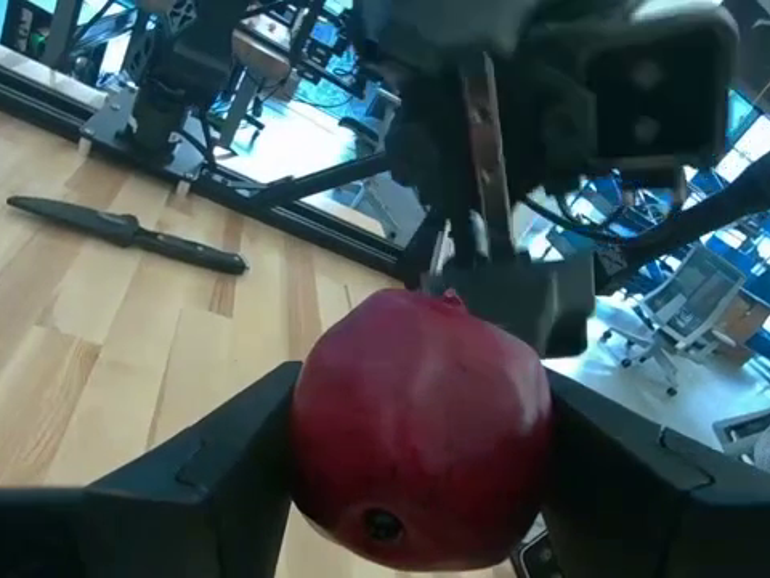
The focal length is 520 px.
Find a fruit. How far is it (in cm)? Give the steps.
Pixel: (421, 407)
Opposite edges: (292, 418), (549, 445)
Apparent size = √((549 − 292)² + (445 − 418)²) = 258 px
Physical size ≈ 4.1 cm
Distance = focal length × physical size ÷ apparent size = 520 × 4.1 ÷ 258 = 8.3 cm
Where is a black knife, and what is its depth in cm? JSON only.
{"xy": [114, 227], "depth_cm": 45.2}
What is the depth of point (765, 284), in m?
3.83
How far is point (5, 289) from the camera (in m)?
0.35
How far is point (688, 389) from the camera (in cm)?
388.5
